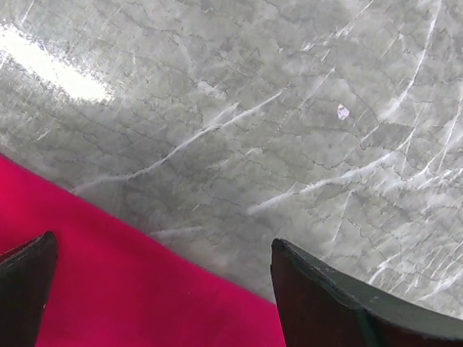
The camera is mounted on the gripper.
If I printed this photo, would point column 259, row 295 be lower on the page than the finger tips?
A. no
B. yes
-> B
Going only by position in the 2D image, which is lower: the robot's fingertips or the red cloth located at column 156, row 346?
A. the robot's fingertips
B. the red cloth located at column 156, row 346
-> B
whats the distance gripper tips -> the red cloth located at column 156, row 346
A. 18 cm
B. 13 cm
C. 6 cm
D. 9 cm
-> C
